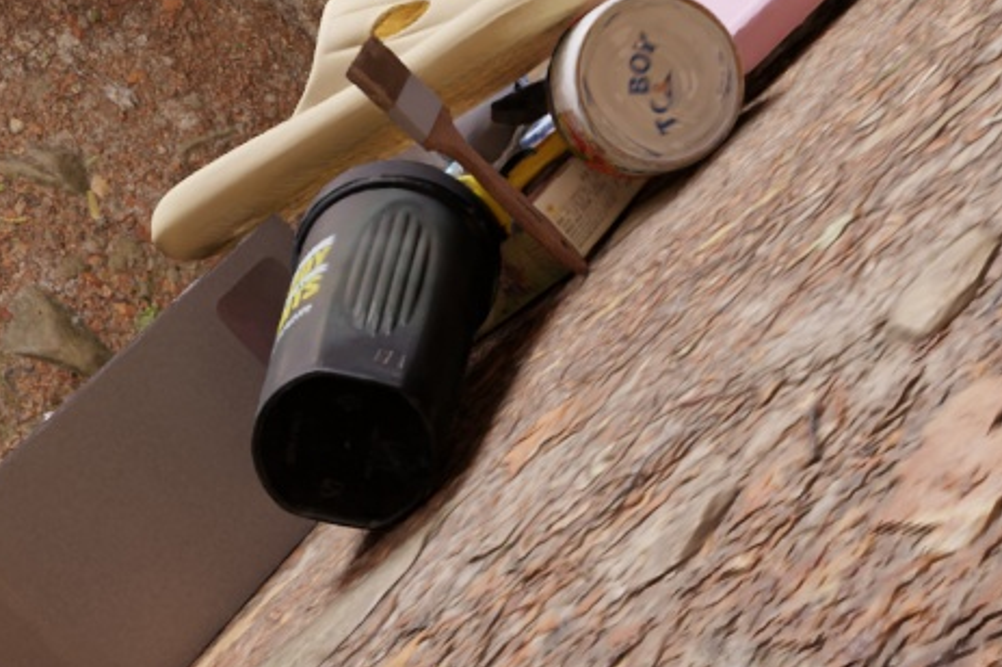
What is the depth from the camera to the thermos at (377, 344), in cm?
83.8
